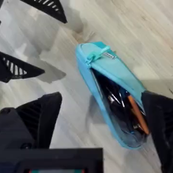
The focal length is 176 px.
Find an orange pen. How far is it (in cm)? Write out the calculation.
Position in the image: (137, 115)
Endpoints: (128, 96), (148, 134)
Apparent size = sqrt((148 - 128)^2 + (134 - 96)^2) = 43 px
Actual size ≈ 8.2 cm
Depth = focal length * actual size / apparent size = 176 * 8.2 / 43 = 33.6 cm
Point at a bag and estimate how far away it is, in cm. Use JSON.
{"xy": [107, 72], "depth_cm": 29.8}
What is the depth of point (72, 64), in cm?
41.2
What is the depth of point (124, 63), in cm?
37.0
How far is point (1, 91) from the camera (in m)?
0.444
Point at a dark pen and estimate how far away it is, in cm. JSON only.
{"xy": [115, 98], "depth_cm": 35.3}
